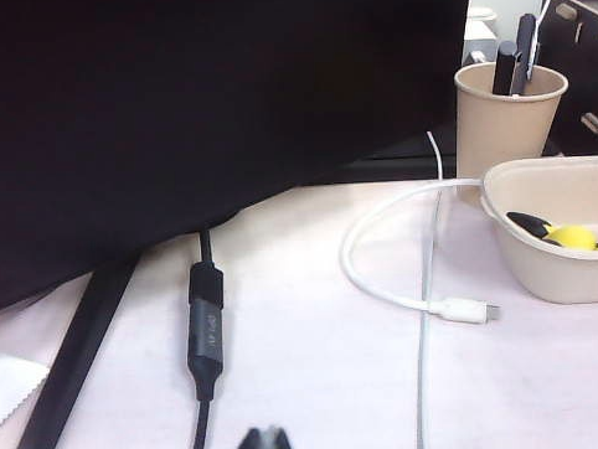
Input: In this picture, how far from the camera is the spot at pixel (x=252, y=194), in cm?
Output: 34.9 centimeters
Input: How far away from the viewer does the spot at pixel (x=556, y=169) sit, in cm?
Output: 37.4 centimeters
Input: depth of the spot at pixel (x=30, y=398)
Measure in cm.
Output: 28.5 centimeters
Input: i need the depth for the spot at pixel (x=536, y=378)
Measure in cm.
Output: 28.0 centimeters
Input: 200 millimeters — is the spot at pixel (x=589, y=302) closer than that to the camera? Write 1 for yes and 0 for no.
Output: 0
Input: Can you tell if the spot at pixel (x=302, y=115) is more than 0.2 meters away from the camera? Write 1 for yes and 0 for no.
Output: 1
